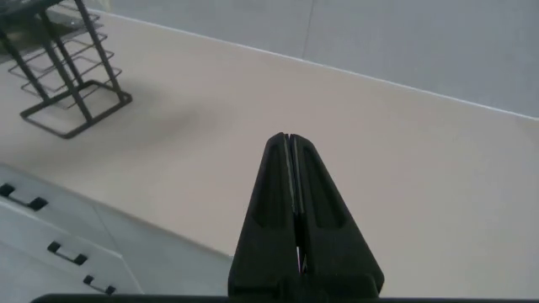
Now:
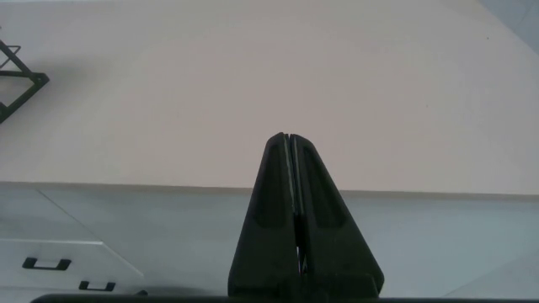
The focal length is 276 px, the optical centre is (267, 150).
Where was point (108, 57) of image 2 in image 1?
[186, 94]
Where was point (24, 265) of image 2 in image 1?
[49, 247]
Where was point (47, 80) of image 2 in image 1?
[131, 100]
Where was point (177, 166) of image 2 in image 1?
[217, 224]
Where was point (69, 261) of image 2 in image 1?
[86, 258]
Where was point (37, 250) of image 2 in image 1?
[63, 238]
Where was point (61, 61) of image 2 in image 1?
[147, 86]
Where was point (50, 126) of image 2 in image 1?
[120, 147]
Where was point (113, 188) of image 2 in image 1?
[153, 224]
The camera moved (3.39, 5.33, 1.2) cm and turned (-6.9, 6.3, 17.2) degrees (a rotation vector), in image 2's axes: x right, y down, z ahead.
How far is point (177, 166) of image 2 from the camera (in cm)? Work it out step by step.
Same point in image 1: (217, 224)
Lens distortion: small
Without the rotation = (217, 224) rotated by (6.9, -6.3, -17.2) degrees = (207, 207)
Parallax in y = 207 - 166 = 41 px
Pixels from centre = 207 - 150 = 57 px
Depth = (focal length × move down - pixels from centre × move ahead) / parallax = (276 × 5.33 - 57 × 1.2) / 41 = (1471.08 - 68.4) / 41 = 1402.68 / 41 = 34.2 cm
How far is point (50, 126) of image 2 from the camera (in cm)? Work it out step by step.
Same point in image 1: (120, 147)
Lens distortion: small
Without the rotation = (120, 147) rotated by (6.9, -6.3, -17.2) degrees = (80, 164)
Parallax in y = 164 - 126 = 38 px
Pixels from centre = 164 - 150 = 14 px
Depth = (focal length × move down - pixels from centre × move ahead) / parallax = (276 × 5.33 - 14 × 1.2) / 38 = (1471.08 - 16.8) / 38 = 1454.28 / 38 = 38.3 cm
